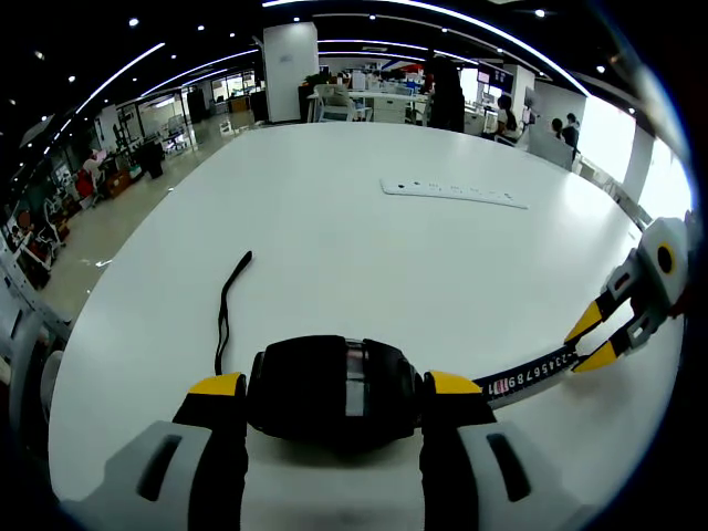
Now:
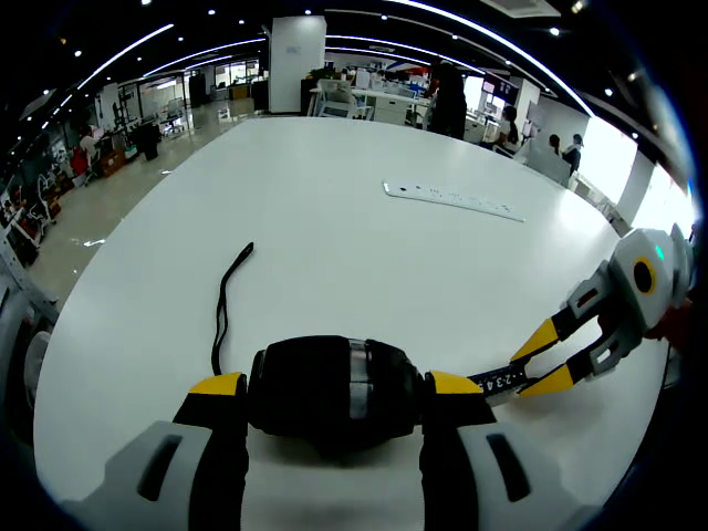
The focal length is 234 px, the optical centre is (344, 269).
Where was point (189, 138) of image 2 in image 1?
[193, 154]
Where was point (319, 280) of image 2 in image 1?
[318, 283]
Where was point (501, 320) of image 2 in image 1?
[509, 311]
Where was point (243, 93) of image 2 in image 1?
[243, 105]
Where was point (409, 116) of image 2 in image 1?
[409, 114]
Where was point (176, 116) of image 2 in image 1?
[177, 133]
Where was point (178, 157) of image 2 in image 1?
[182, 174]
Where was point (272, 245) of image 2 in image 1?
[272, 252]
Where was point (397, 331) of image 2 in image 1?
[399, 330]
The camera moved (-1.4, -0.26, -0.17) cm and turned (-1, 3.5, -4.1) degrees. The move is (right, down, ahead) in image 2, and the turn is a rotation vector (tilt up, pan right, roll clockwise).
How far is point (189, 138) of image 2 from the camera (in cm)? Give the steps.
Match in image 1: (193, 154)
Lens distortion: too large to triangulate
Estimated depth ≈ 295.1 cm
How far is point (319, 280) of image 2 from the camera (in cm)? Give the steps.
Match in image 1: (318, 283)
Lens distortion: small
Without the rotation = (318, 283) rotated by (1, -3.5, 4.1) degrees = (303, 277)
Shift in x = 303 - 319 = -16 px
Pixels from centre = 303 - 344 = -41 px
Depth = (focal length * move right - pixels from centre * move ahead) / shift = (234 * (-1.4) - (-41) * (-0.17)) / (-16) = (-327.6 - 6.97) / (-16) = -334.57 / (-16) = 20.9 cm
